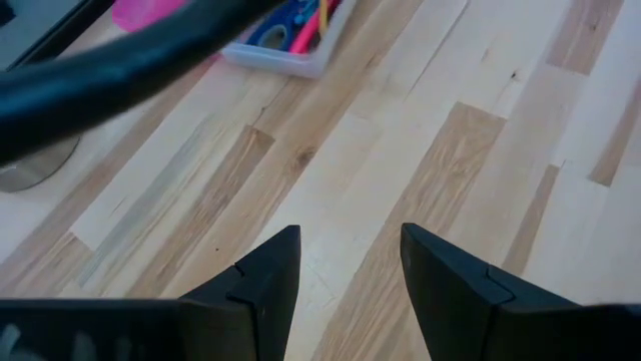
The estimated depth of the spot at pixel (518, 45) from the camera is 315 millimeters.
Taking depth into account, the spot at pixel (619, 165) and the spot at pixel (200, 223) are 354 millimeters apart.
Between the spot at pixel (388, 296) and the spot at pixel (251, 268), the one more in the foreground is the spot at pixel (251, 268).
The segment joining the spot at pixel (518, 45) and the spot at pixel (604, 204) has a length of 168 millimeters.
